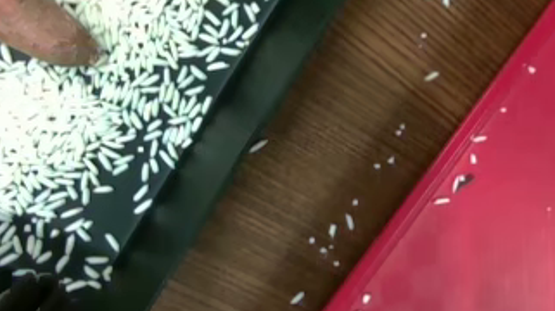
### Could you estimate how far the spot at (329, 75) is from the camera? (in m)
0.198 m.

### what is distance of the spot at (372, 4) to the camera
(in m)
0.195 m.

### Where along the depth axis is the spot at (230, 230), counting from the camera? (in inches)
8.1 in.

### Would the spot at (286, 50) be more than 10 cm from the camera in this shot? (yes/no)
Yes.

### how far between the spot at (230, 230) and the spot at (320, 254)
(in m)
0.035 m.

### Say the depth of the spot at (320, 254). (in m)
0.213 m.

